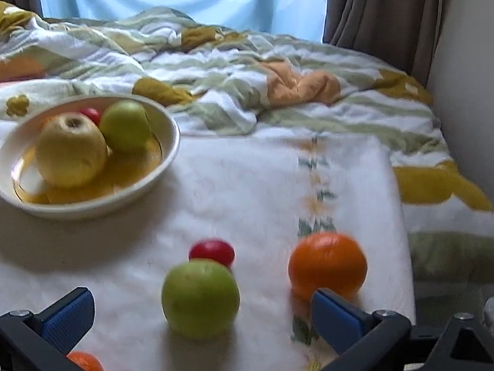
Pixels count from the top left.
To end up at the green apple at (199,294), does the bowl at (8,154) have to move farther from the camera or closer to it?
closer
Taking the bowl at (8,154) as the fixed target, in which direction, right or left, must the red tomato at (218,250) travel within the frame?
left
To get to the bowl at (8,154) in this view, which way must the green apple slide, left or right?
left
